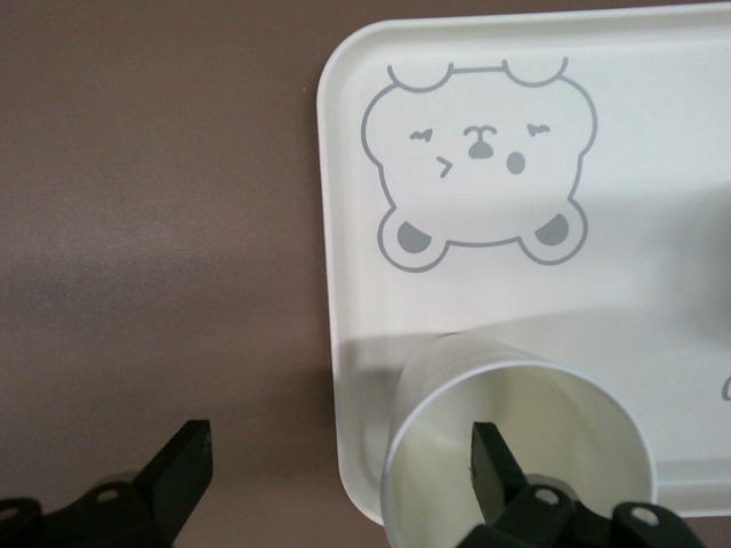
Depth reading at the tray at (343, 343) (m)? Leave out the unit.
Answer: 0.201
